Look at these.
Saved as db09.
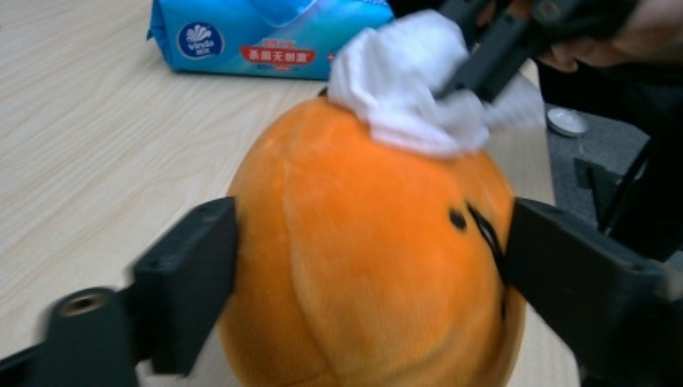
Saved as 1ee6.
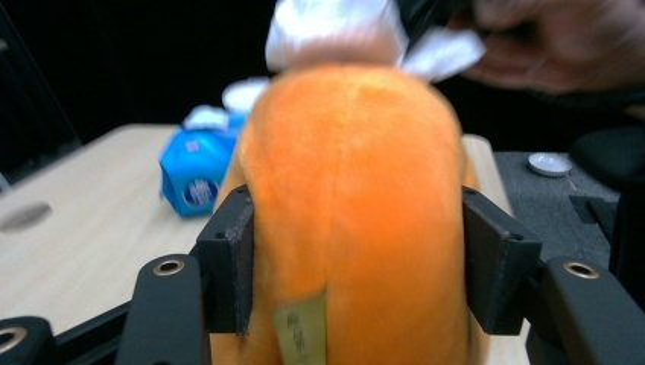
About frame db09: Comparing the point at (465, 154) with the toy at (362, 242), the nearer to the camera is the toy at (362, 242).
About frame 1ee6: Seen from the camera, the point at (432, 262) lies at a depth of 7.8 cm.
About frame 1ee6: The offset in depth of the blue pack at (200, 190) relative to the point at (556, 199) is -96.7 cm.
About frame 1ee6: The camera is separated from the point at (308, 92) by 9.3 cm.
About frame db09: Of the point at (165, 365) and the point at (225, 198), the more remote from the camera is the point at (225, 198).
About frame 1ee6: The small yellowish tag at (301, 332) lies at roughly 7.7 cm from the camera.
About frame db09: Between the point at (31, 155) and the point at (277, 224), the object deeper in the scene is the point at (31, 155).
